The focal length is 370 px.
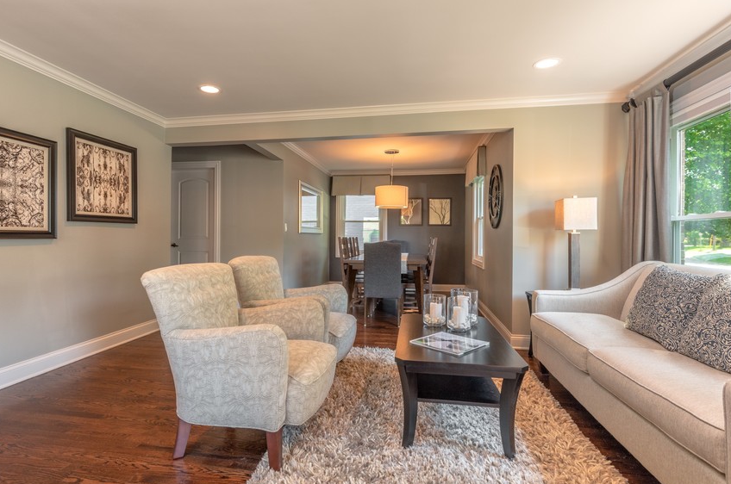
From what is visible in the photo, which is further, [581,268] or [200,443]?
[581,268]

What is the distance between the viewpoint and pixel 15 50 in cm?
248

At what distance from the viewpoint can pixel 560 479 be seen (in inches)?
61.5

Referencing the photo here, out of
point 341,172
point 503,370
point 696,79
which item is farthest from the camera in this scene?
point 341,172

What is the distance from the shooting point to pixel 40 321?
107 inches

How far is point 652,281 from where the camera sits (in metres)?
2.28

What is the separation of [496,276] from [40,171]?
4306 millimetres

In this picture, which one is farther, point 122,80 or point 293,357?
point 122,80

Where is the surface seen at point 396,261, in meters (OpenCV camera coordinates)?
(0.35, 0.22, 4.27)

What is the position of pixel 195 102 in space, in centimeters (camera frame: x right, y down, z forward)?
(-163, -134, 349)

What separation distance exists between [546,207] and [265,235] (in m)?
3.51

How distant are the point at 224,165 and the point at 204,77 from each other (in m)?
2.46

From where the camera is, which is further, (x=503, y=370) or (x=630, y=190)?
(x=630, y=190)

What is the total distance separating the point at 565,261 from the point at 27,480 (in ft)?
12.7

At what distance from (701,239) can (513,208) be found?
132 cm

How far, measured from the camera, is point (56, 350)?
2.85 m

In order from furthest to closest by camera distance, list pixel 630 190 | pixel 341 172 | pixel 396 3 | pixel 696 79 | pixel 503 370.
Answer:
pixel 341 172 → pixel 630 190 → pixel 696 79 → pixel 396 3 → pixel 503 370

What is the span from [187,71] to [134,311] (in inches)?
93.6

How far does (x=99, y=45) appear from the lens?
243 cm

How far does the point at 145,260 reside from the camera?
379 cm

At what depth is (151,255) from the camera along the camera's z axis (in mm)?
3873

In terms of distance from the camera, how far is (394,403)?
7.19ft

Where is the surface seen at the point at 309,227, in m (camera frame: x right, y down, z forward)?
(-0.98, -0.25, 6.39)
